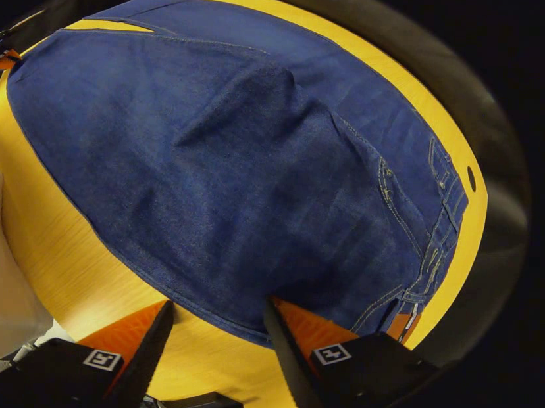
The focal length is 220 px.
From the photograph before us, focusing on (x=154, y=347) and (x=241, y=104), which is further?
(x=241, y=104)

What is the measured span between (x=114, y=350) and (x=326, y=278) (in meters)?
0.138

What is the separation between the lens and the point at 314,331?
9.1 centimetres

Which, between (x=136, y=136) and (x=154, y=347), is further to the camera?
(x=136, y=136)

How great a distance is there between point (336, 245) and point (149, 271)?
0.127 meters

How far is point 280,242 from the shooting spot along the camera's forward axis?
134mm

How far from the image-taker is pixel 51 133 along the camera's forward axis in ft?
0.327

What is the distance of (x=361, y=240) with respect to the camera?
0.476 feet

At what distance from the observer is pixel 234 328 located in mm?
122

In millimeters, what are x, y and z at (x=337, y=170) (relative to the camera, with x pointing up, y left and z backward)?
(28, -50, -150)

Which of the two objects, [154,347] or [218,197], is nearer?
[154,347]

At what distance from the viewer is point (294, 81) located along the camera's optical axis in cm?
15.7

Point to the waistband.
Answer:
(440,228)

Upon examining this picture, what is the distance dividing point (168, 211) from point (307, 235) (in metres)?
0.092

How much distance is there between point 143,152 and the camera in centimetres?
12.0

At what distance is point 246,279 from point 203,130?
0.117m

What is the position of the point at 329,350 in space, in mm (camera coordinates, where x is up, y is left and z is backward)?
(-68, -31, -68)

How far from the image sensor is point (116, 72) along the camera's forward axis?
0.397 ft

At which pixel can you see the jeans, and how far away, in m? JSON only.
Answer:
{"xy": [239, 190], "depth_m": 0.132}
